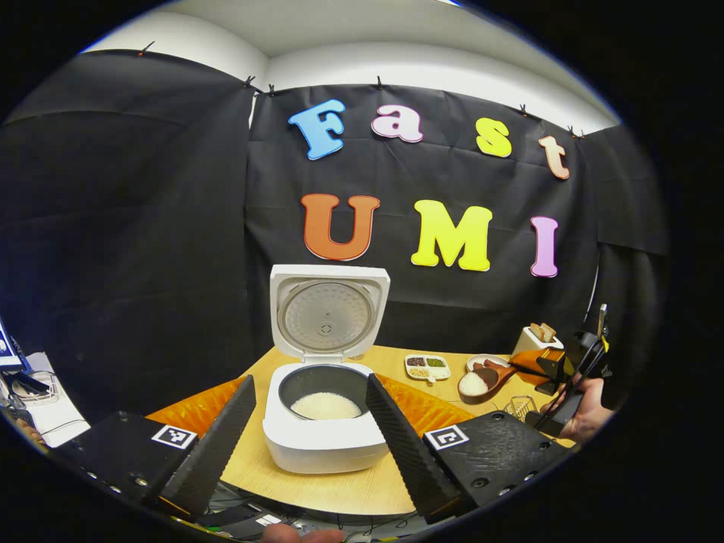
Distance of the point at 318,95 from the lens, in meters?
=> 0.817 m.
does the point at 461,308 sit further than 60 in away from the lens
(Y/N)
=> N
